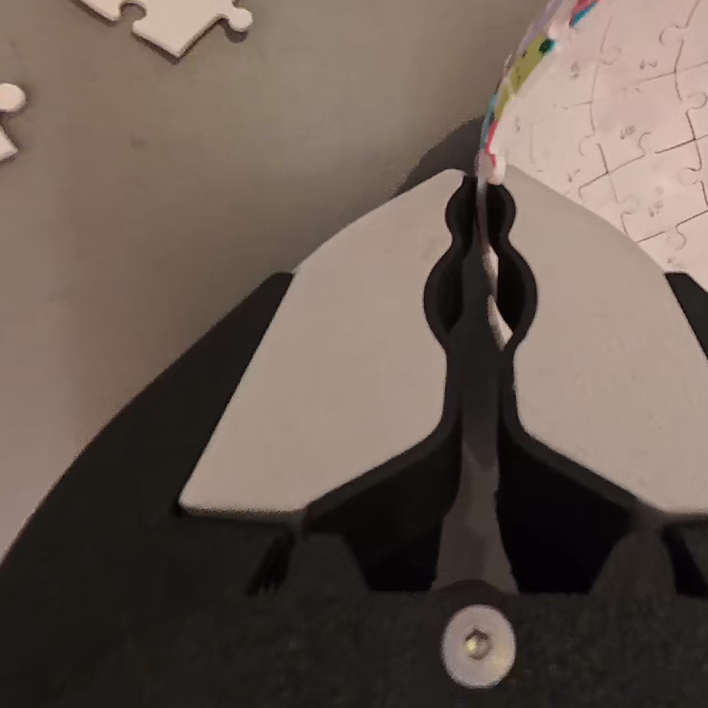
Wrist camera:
Of point column 255, row 553 and the half-built puzzle ball located at column 690, row 123, is the latter farther from the camera? Return a boolean.
true
Of point column 219, row 268 and point column 630, row 546, is the latter farther from the camera? Return a boolean.
false
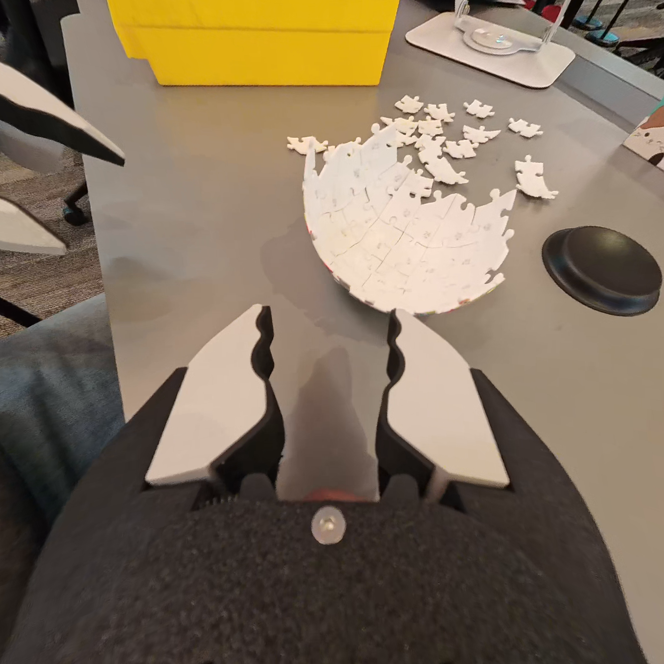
Of point column 261, row 84 and the stand located at column 603, row 269, is the latter farther from the camera? Return a boolean.
false
Of the yellow bin located at column 258, row 39 and point column 165, row 408, is the latter farther from the camera? Return a boolean.
false
